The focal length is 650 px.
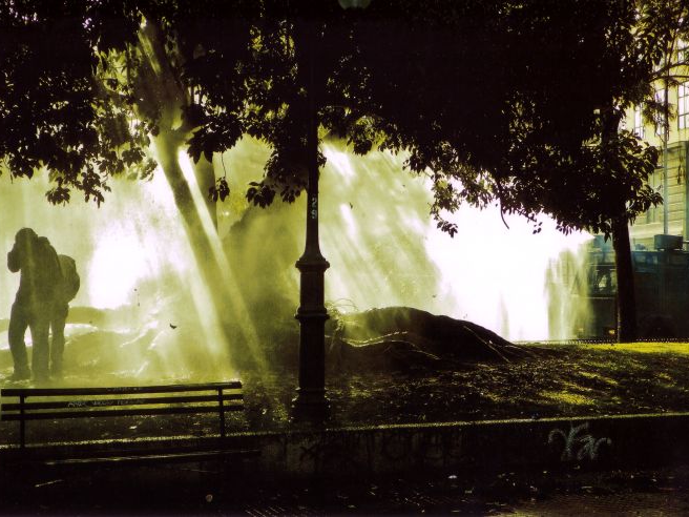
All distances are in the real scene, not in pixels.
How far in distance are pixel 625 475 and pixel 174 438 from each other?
14.6ft

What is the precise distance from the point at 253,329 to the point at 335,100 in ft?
19.3

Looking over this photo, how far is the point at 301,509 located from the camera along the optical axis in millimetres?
5454

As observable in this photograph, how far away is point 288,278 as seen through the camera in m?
15.2

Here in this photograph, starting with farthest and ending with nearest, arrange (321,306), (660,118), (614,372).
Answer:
(660,118) > (614,372) > (321,306)

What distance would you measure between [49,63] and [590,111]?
23.4ft

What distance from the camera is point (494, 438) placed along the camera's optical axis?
6786 millimetres

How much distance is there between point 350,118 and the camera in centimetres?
1013

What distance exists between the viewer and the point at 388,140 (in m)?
10.2

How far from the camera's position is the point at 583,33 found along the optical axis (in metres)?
8.78

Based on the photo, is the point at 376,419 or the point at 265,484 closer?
the point at 265,484

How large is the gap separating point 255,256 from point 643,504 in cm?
1080

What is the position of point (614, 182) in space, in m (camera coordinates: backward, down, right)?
(-9.62, -1.13, 4.00)

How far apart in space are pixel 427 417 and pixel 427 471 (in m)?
1.03

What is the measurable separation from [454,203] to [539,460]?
733 cm

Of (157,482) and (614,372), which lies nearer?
(157,482)

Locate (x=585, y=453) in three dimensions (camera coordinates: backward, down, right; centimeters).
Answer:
(-699, 209, 259)

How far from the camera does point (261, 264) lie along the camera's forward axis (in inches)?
589

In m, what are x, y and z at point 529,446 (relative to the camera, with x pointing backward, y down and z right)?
(-6.90, 1.99, 1.97)

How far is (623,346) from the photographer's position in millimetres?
15257

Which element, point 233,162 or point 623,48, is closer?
point 623,48

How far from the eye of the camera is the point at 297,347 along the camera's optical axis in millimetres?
12876

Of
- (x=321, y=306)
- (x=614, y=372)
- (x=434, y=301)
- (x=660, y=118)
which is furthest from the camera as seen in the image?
(x=434, y=301)
